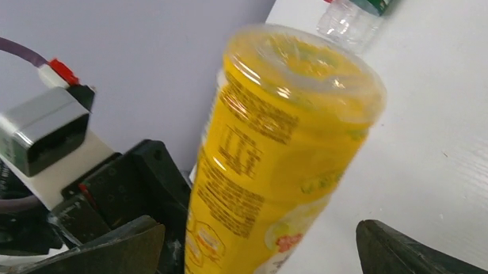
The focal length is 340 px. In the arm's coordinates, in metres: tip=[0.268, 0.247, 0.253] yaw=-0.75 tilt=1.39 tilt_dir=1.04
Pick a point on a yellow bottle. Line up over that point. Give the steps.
Yellow bottle: pixel (300, 99)
Where the gripper would land: (258, 220)
Gap right in the picture ~ 0.052 m
Gap up in the picture ~ 0.024 m
Picture right, in the arm's axes = (cos(yaw), sin(yaw)) = (cos(-0.75), sin(-0.75)) = (0.732, -0.682)
Picture up, in the arm's axes = (-sin(yaw), cos(yaw)) = (0.682, 0.732)
Move = gap right * picture right + gap up * picture up = 0.052 * (0.732, -0.682) + 0.024 * (0.682, 0.732) = (0.054, -0.018) m
Goal = tip + move = (0.268, 0.247) + (0.054, -0.018) = (0.322, 0.229) m
Distance to move = sqrt(0.054**2 + (-0.018)**2) = 0.057 m
Lined up already (within 0.02 m)? 0.057 >= 0.02, so no
